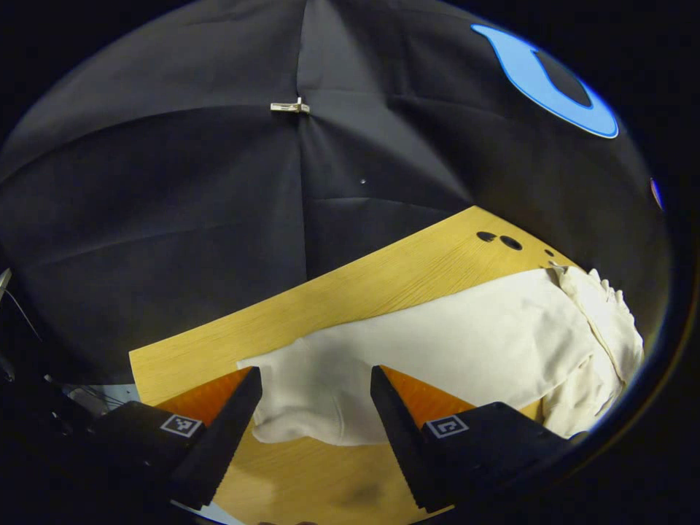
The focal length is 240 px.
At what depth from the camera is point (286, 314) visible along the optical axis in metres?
0.22

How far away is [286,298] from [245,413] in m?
0.16

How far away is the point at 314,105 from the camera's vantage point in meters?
0.45

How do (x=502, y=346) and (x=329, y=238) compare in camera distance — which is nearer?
(x=502, y=346)

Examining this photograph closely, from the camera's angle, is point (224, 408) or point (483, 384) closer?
point (224, 408)

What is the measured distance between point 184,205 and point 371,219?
0.47m

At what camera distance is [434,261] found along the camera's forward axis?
32.7 centimetres

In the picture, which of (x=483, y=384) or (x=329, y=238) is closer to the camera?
(x=483, y=384)

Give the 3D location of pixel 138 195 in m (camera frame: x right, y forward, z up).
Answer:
(-0.461, 0.340, 0.179)

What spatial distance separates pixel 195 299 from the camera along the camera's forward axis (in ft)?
1.79

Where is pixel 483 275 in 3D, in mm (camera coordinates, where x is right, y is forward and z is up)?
(201, 308, -20)

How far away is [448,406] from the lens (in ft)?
0.29

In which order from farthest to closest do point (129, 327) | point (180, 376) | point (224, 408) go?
point (129, 327) → point (180, 376) → point (224, 408)

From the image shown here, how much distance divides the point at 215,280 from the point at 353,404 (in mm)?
563

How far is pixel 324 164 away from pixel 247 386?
22.18 inches

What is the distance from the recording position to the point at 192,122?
0.33 metres

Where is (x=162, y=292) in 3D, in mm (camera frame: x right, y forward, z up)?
(-503, 480, -92)

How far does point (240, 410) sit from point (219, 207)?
522mm

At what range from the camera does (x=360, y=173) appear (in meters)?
0.55

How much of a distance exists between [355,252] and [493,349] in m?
0.52

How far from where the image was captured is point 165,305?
1.632 ft

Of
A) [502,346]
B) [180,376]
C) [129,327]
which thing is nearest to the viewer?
[180,376]

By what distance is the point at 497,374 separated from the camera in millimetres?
168
